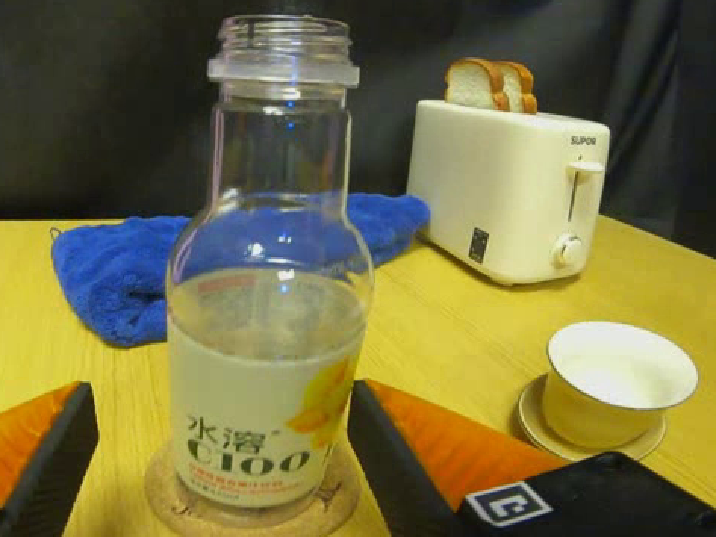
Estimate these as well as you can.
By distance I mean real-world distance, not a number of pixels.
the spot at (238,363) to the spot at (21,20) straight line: 0.414 metres
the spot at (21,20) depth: 0.292 metres
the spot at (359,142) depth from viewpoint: 0.519 metres
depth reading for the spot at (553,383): 0.211 metres
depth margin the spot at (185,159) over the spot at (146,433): 0.239 metres
